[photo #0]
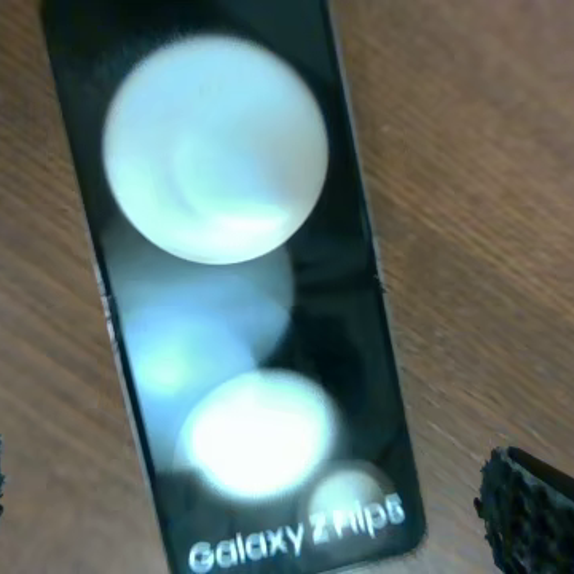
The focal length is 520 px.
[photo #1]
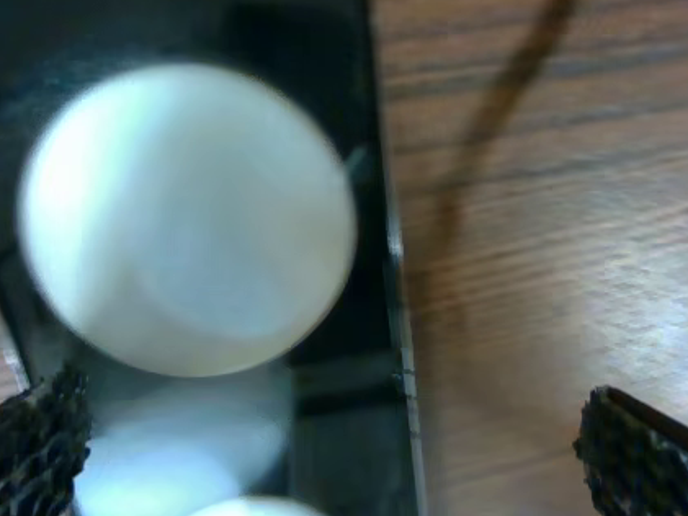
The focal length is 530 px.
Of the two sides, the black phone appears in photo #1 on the left.
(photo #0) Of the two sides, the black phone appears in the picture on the left.
